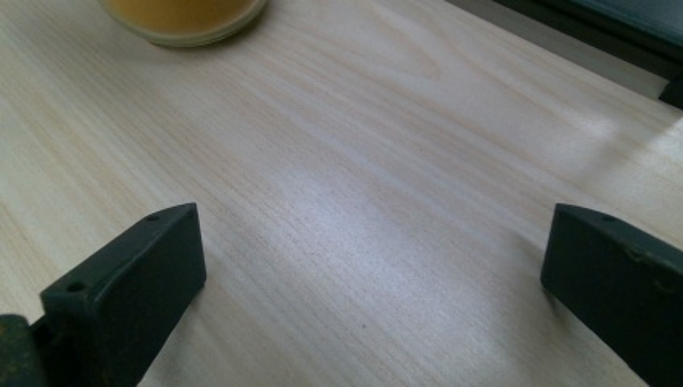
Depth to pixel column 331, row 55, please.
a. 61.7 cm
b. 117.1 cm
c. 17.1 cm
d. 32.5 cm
c
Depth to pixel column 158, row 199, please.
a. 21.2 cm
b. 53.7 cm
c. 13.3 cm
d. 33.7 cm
c
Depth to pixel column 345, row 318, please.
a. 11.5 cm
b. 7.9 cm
a
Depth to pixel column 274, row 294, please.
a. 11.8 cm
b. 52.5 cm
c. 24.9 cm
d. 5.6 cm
a
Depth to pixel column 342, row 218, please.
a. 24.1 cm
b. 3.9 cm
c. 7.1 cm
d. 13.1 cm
d
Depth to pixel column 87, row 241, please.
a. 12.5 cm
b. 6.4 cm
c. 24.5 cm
a
